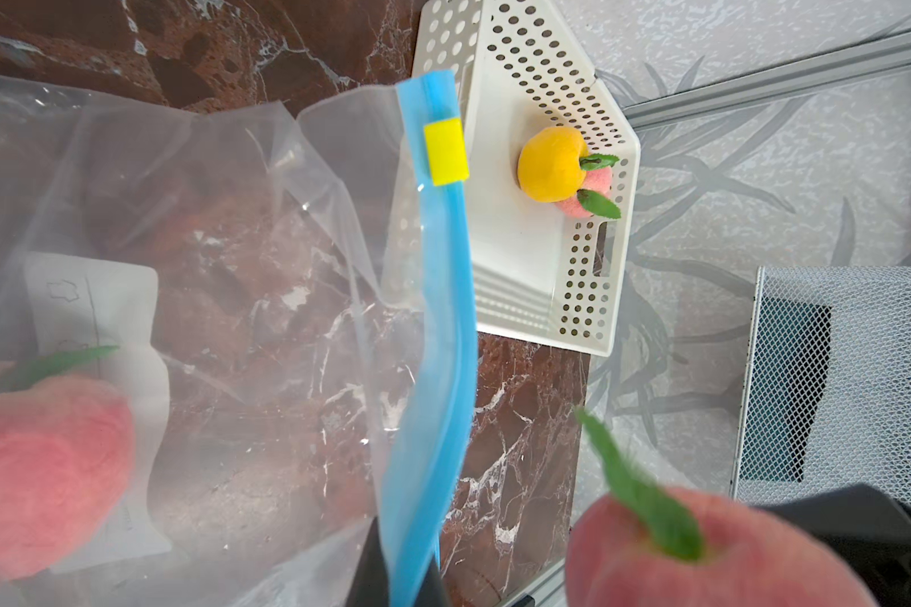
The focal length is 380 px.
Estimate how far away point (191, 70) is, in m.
0.21
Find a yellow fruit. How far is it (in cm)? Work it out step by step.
Location: (550, 175)
Edges: (519, 158), (581, 168)
Apparent size = sqrt((581 - 519)**2 + (168 - 158)**2) = 63 px
Actual size ~ 6.4 cm
Distance = focal length * actual size / apparent size = 380 * 6.4 / 63 = 38.6 cm
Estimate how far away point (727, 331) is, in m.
0.60
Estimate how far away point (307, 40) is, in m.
0.26
